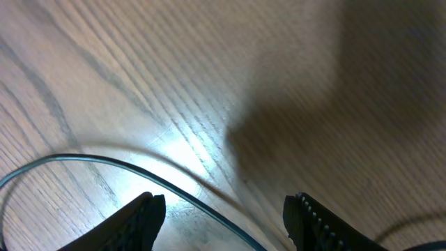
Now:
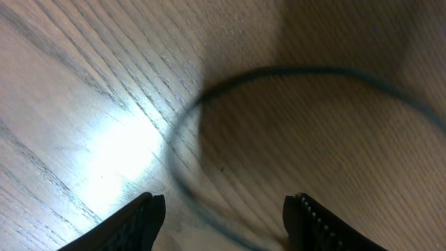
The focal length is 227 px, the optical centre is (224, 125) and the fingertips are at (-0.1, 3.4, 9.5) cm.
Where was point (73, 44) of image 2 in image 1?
[126, 74]
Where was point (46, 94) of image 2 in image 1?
[104, 112]
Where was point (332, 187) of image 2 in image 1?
[363, 207]
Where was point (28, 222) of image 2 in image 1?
[81, 221]
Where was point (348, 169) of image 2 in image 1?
[380, 186]
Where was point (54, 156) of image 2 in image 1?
[105, 164]
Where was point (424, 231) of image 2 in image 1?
out of view
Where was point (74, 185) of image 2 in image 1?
[118, 191]
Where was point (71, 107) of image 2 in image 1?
[121, 122]
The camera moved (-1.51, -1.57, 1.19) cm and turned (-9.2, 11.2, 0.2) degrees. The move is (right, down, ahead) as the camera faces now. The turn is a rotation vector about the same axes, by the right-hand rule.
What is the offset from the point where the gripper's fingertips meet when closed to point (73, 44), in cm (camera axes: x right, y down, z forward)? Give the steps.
Match in image 1: (126, 74)
Lens distortion: small
Without the rotation = (126, 74) rotated by (9.2, -11.2, -0.2) degrees = (60, 26)
Shift in y = 26 - 44 = -18 px
Pixels from centre = 26 - 125 = -99 px
Depth = (focal length × move down - pixels from centre × move ahead) / shift = (227 × (-1.57) - (-99) × 1.19) / (-18) = (-356.39 - (-117.81)) / (-18) = -238.58 / (-18) = 13.3 cm
Right of the camera ≈ -9.0 cm
Down from the camera ≈ -4.8 cm
Offset = (right, down, depth) - fingertips = (-9.0, -4.8, 13.3) - (-0.1, 3.4, 9.5) = (-8.9, -8.2, 3.8) cm
Between the fingers? no
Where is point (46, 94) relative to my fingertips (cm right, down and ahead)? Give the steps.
Match in image 1: (104, 112)
Lens distortion: small
Without the rotation = (104, 112) rotated by (9.2, -11.2, -0.2) degrees = (36, 71)
Shift in y = 71 - 94 = -23 px
Pixels from centre = 71 - 125 = -54 px
Depth = (focal length × move down - pixels from centre × move ahead) / shift = (227 × (-1.57) - (-54) × 1.19) / (-23) = (-356.39 - (-64.26)) / (-23) = -292.13 / (-23) = 12.7 cm
Right of the camera ≈ -10.1 cm
Down from the camera ≈ -1.8 cm
Offset = (right, down, depth) - fingertips = (-10.1, -1.8, 12.7) - (-0.1, 3.4, 9.5) = (-10.0, -5.2, 3.2) cm
Between the fingers? no
